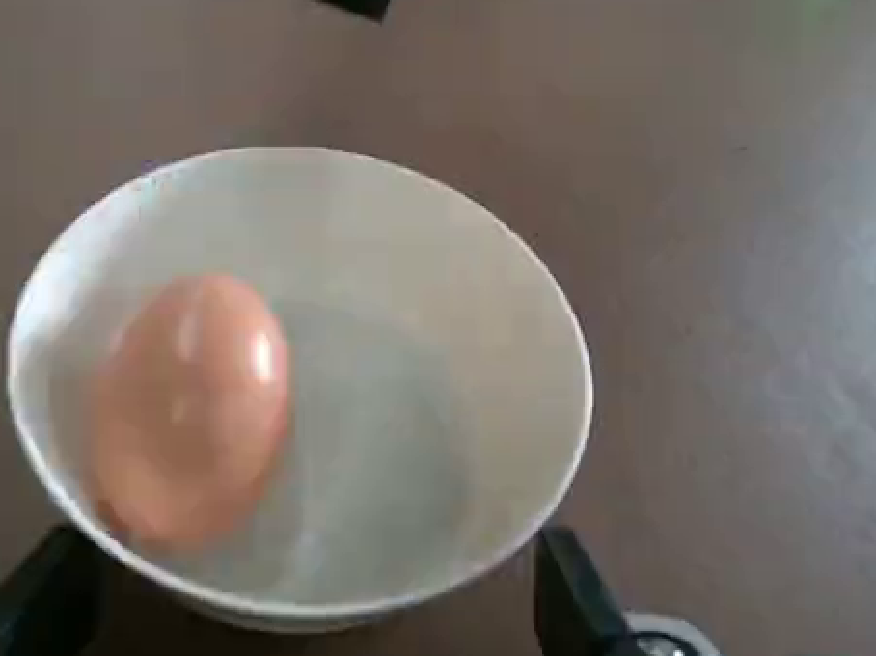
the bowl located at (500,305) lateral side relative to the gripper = Right.
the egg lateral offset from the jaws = Left: 1.0in.
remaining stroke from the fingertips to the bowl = 1.3in.
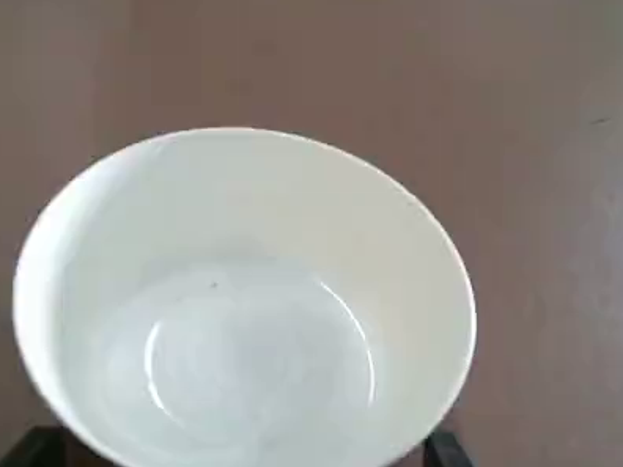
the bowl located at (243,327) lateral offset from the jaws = Left: 0.2in.
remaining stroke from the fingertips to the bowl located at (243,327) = 1.8in.
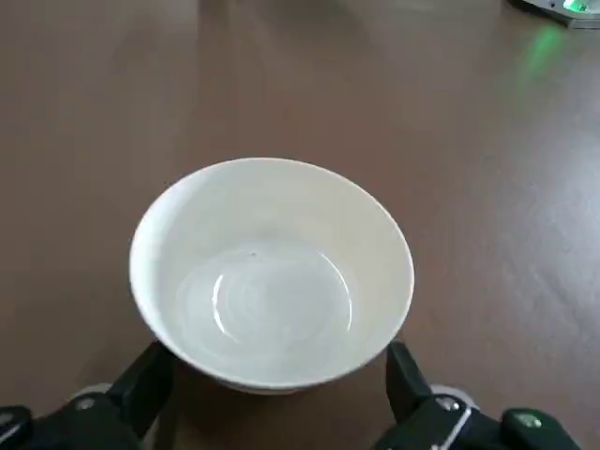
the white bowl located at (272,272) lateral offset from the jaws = Left: 0.3in.
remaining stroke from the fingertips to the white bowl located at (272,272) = 1.8in.
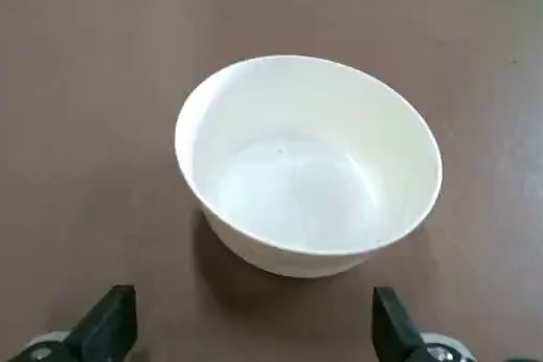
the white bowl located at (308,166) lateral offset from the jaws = Right: 0.9in.
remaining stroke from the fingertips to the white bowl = 3.0in.
